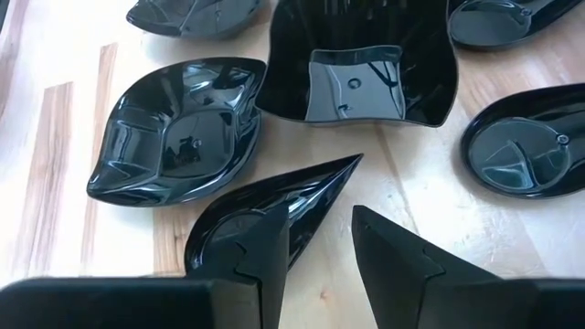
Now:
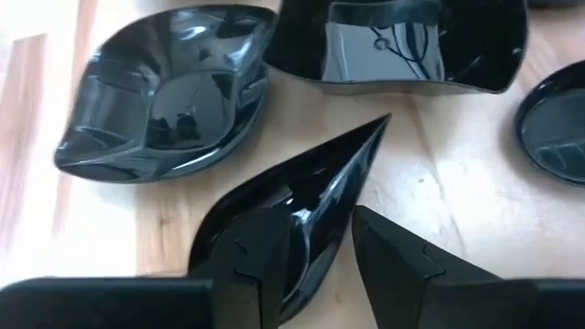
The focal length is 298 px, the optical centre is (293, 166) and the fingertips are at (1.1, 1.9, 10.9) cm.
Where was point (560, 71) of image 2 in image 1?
[495, 103]
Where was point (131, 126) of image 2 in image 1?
[150, 159]
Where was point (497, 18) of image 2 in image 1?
[440, 65]
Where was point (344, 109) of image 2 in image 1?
[325, 138]
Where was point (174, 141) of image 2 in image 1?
[183, 170]
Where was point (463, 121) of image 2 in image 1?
[423, 145]
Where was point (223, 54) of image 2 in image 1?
[223, 101]
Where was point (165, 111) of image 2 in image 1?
[176, 145]
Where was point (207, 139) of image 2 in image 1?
[211, 167]
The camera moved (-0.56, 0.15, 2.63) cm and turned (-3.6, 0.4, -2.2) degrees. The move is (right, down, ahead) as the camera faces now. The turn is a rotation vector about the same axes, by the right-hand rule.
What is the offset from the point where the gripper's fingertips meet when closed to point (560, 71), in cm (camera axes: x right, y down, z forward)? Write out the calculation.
In image 1: (495, 103)
Lens distortion: small
Without the rotation = (495, 103) rotated by (3.6, -0.4, 2.2) degrees = (498, 91)
Disparity in x = 498 - 560 = -62 px
Pixels from centre = 498 - 293 = 205 px
Depth = (focal length * move right - pixels from centre * move ahead) / disparity = (298 * (-0.56) - 205 * 2.63) / (-62) = (-166.88 - 539.15) / (-62) = -706.03 / (-62) = 11.4 cm
Right of the camera: about 10.4 cm
Down from the camera: about -3.7 cm
Offset = (right, down, depth) - fingertips = (10.4, -3.7, 11.4) - (1.1, 1.9, 10.9) = (9.3, -5.6, 0.5) cm
If I closed now, would that point be between the fingertips? no
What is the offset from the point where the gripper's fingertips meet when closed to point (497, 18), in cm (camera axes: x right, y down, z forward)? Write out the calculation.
In image 1: (440, 65)
Lens distortion: small
Without the rotation = (440, 65) rotated by (3.6, -0.4, 2.2) degrees = (445, 50)
Disparity in x = 445 - 497 = -52 px
Pixels from centre = 445 - 293 = 152 px
Depth = (focal length * move right - pixels from centre * move ahead) / disparity = (298 * (-0.56) - 152 * 2.63) / (-52) = (-166.88 - 399.76) / (-52) = -566.64 / (-52) = 10.9 cm
Right of the camera: about 7.6 cm
Down from the camera: about -5.5 cm
Offset = (right, down, depth) - fingertips = (7.6, -5.5, 10.9) - (1.1, 1.9, 10.9) = (6.5, -7.4, 0.0) cm
If I closed now, would that point be between the fingertips? no
